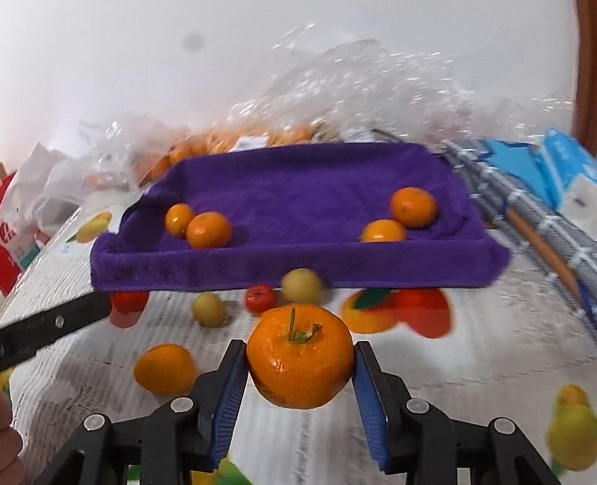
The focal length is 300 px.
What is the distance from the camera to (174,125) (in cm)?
51.3

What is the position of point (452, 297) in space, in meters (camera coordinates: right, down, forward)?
(0.115, 0.039, 0.201)

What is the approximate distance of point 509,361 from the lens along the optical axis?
15.1cm

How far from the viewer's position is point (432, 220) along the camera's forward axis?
25.9cm

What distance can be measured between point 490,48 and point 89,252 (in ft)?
2.262

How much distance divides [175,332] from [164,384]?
57 mm

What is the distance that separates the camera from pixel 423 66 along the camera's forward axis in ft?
1.263

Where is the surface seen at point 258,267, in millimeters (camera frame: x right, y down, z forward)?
(-29, 18, 215)

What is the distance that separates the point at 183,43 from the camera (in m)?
0.419

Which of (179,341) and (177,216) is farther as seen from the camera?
(177,216)

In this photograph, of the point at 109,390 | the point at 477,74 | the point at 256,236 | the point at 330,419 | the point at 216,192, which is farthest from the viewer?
the point at 477,74

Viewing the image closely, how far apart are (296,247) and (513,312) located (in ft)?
0.569

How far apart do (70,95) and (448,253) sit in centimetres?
76.0

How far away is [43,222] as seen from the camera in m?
0.449

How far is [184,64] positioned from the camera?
17.47 inches

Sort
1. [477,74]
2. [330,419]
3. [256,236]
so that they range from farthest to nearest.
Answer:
1. [477,74]
2. [256,236]
3. [330,419]

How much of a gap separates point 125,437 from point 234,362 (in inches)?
1.84

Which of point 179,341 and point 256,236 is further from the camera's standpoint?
point 256,236

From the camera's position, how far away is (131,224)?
0.889 feet

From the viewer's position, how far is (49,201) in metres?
0.446

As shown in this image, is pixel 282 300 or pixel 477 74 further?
pixel 477 74

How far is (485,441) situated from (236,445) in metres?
0.130

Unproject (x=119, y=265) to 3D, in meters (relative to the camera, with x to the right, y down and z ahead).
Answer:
(-0.155, 0.016, 0.228)
